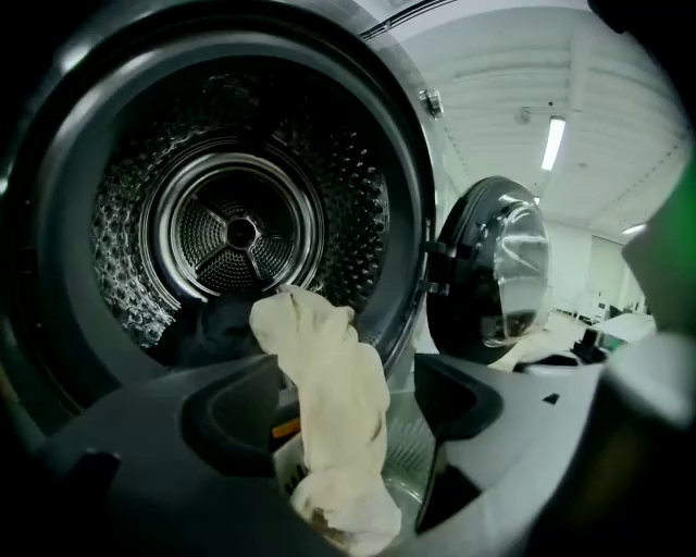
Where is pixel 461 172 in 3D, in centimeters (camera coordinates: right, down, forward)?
(243.9, -227.7, 277.2)

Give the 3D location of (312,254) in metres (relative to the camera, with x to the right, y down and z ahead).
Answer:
(-0.137, -0.089, 0.610)

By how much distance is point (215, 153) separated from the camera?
319 millimetres

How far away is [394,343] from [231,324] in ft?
0.933

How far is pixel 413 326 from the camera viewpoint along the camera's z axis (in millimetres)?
287

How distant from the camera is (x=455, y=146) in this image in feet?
7.072

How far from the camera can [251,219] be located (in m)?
0.469

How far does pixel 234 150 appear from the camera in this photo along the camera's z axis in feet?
1.144

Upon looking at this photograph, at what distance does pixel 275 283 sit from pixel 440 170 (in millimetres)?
587

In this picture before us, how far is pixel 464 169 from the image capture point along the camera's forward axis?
275.5 cm

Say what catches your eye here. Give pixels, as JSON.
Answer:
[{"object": "basket", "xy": [411, 442]}, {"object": "cream cloth", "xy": [333, 381]}]

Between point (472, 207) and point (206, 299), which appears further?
point (206, 299)

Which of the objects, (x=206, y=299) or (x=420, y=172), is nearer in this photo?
(x=420, y=172)

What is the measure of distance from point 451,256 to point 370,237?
0.816 feet

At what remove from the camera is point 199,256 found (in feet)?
1.258

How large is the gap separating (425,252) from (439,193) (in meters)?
0.115

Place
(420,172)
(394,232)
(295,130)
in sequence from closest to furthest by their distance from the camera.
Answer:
1. (420,172)
2. (394,232)
3. (295,130)

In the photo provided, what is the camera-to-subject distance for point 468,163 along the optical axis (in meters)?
2.518
